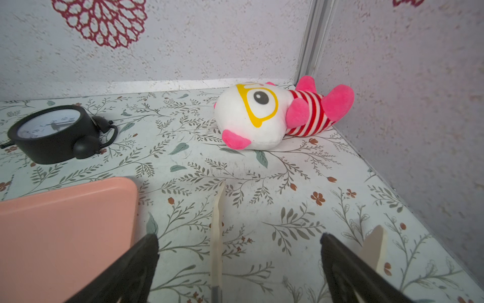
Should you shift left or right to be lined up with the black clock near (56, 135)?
Left.

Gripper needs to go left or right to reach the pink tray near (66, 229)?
Left.

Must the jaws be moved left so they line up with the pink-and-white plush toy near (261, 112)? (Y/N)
N.

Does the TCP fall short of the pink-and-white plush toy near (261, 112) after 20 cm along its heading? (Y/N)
N.

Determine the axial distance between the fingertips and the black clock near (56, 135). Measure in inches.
Approx. 6 in.

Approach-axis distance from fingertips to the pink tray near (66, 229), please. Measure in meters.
Approx. 0.06 m.

